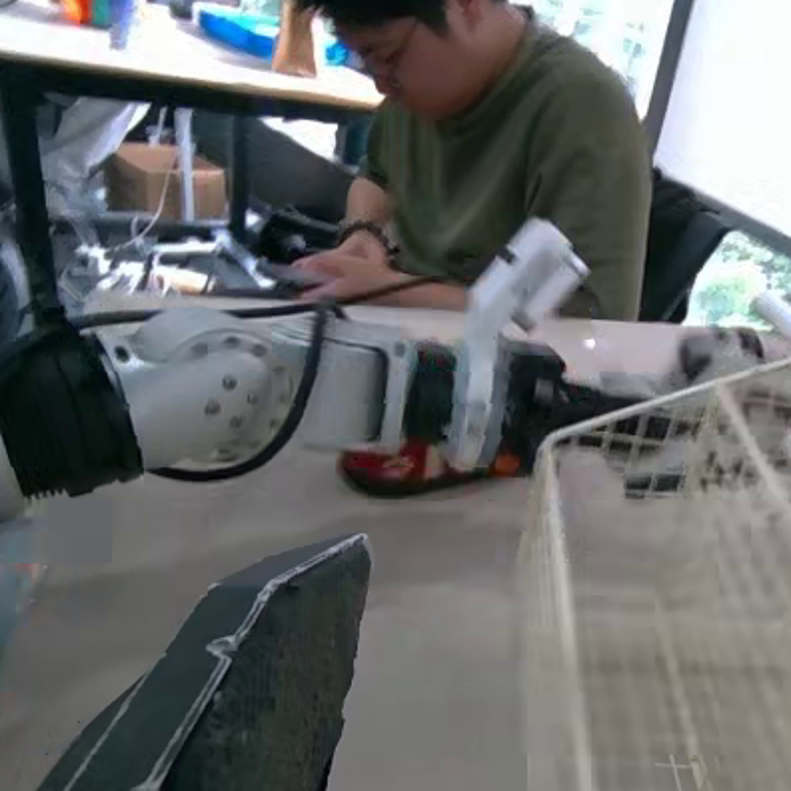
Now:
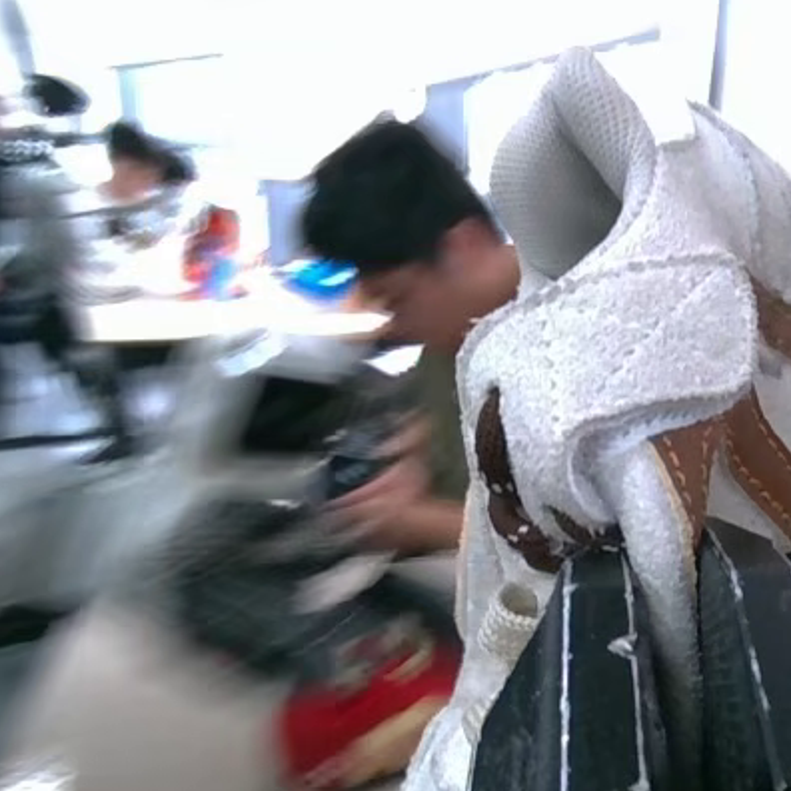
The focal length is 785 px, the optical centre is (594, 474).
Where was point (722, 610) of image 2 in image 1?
on the gripper
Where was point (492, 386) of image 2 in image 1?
moved
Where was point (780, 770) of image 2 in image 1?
on the gripper
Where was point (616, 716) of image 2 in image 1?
on the gripper
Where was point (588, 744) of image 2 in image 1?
on the gripper
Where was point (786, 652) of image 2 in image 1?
on the gripper
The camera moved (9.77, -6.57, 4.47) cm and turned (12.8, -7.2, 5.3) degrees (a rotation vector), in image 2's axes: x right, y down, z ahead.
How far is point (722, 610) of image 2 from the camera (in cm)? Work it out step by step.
Same point in image 1: it moves with the camera, so can't triangulate
Depth: about 7.3 cm
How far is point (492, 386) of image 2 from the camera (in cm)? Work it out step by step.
Same point in image 1: it moved, so can't triangulate
Depth: about 9.0 cm
